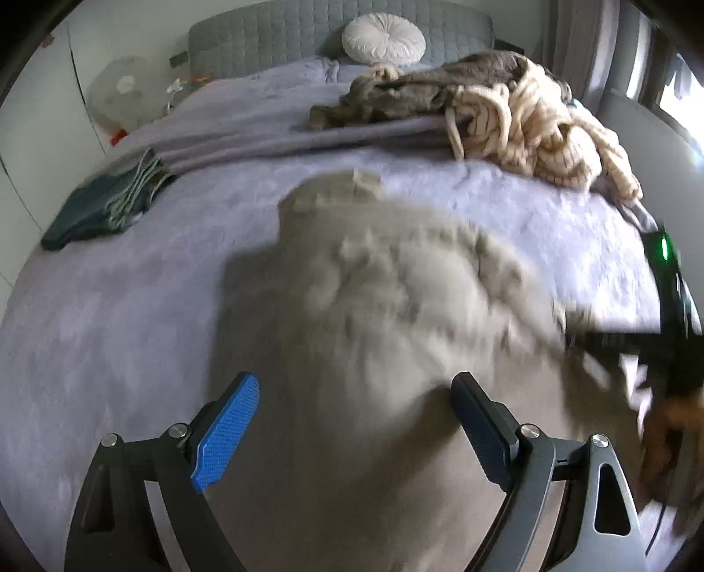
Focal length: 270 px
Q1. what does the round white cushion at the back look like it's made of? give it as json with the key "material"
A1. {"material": "fabric"}

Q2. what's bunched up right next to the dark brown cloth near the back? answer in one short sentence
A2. a cream-coloured cloth with thin stripes is bunched up next to it.

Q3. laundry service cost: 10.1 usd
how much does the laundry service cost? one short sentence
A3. the laundry service costs 10.1 usd.

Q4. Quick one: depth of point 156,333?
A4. Approx. 23.6 centimetres.

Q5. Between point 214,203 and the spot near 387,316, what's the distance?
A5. Approx. 35.6 centimetres.

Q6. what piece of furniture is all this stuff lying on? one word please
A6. bed

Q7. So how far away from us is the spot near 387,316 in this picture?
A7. Approx. 14.4 centimetres.

